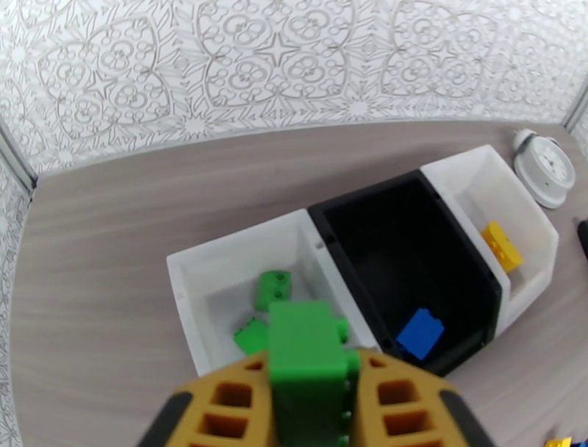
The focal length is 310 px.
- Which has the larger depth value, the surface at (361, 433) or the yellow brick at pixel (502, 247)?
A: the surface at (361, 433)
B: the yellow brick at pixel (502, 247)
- B
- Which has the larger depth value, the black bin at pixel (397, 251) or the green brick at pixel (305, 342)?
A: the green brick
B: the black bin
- B
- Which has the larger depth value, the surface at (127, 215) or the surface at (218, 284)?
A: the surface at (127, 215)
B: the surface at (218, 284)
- A
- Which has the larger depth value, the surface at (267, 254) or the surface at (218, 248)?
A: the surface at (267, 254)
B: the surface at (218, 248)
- A
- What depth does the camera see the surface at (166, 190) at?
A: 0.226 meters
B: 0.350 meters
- B
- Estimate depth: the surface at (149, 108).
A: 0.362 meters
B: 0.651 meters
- A
